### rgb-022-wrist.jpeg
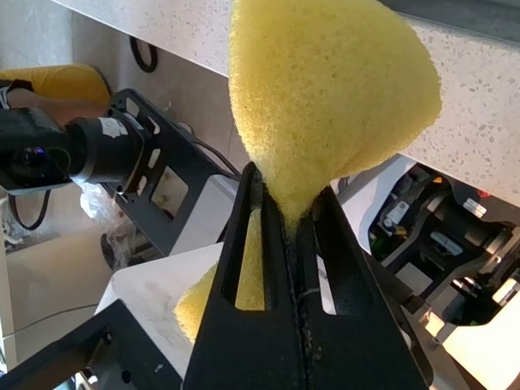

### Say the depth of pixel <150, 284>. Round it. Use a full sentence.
Pixel <150, 284> has a depth from the camera of 0.33 metres.

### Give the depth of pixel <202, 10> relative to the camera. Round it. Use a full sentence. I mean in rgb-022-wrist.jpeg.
Pixel <202, 10> lies at roughly 0.50 metres from the camera.

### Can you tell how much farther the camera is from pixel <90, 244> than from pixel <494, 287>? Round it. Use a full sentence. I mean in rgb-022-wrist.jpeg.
From the camera, pixel <90, 244> is more distant than pixel <494, 287> by 1.13 metres.

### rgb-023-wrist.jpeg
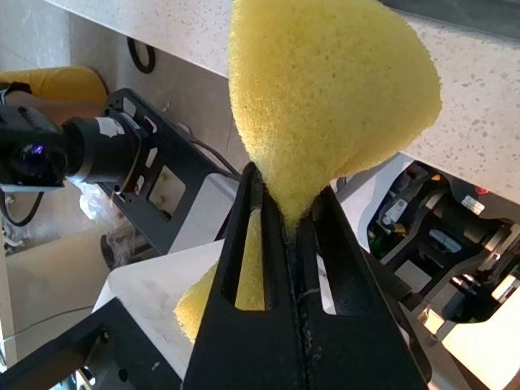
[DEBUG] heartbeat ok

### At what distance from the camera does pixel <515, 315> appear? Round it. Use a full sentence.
Pixel <515, 315> lies at roughly 1.00 metres from the camera.

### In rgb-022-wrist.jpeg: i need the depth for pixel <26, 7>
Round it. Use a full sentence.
The image puts pixel <26, 7> at a depth of 2.80 metres.

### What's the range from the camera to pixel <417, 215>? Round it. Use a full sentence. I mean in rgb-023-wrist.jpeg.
Relative to the camera, pixel <417, 215> sits at a depth of 1.10 metres.

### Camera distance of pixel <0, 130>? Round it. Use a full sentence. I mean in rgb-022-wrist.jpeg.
In camera coordinates, pixel <0, 130> has a depth of 0.48 metres.

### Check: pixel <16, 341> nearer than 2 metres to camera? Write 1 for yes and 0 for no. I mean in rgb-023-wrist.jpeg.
1

